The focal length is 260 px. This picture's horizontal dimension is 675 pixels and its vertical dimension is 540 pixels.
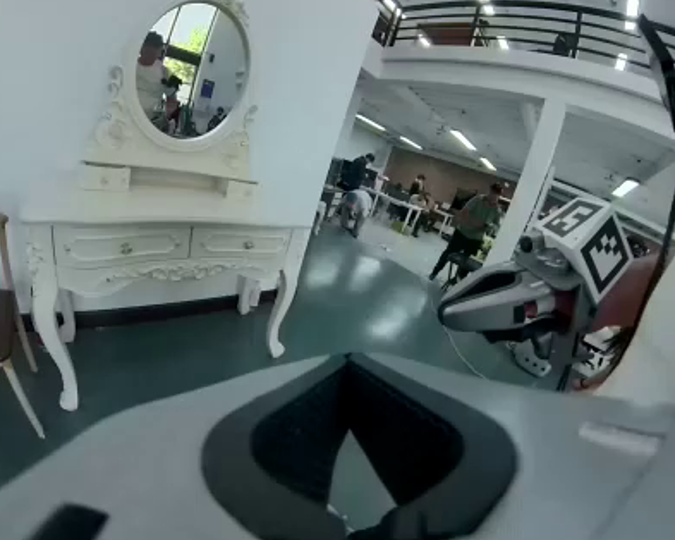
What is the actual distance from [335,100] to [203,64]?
2.595ft

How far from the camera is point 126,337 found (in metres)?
1.119

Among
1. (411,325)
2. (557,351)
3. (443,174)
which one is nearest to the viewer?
(557,351)

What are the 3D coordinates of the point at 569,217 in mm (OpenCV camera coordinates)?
(233, -45, 205)

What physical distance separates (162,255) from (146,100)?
635 millimetres

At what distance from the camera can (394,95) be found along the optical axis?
387.3 centimetres

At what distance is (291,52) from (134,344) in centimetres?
166.6

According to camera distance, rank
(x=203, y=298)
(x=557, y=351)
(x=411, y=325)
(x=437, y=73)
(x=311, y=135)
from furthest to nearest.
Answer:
(x=437, y=73) → (x=411, y=325) → (x=203, y=298) → (x=311, y=135) → (x=557, y=351)

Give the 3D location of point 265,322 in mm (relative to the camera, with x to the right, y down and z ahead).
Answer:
(-470, 349, 1672)

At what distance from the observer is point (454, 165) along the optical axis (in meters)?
6.002

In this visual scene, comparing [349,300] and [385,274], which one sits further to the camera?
[385,274]

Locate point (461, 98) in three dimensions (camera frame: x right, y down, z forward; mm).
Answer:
(1965, -2631, 3295)

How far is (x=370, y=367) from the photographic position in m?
0.101

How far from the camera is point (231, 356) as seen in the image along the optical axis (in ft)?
4.353

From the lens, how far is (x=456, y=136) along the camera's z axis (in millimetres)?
4847

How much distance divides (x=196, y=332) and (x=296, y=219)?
0.909 meters

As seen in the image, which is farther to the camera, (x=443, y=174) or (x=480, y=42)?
(x=443, y=174)

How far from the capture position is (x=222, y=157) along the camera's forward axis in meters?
1.084

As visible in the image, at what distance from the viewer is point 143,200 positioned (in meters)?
0.729

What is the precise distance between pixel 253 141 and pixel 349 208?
4.247 m

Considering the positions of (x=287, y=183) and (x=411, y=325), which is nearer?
(x=287, y=183)

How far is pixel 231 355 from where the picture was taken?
1.337 meters

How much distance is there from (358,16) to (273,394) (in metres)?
1.824
